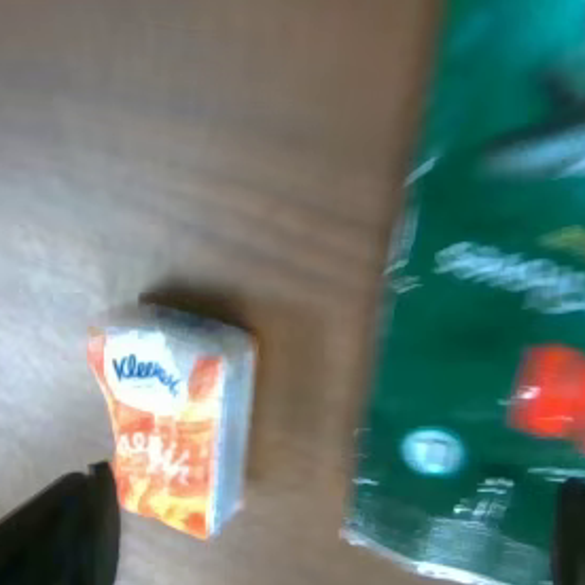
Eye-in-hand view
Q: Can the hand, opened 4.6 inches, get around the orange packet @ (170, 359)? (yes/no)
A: Yes.
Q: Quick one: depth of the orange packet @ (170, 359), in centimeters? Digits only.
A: 23.1
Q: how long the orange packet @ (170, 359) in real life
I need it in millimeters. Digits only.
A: 77
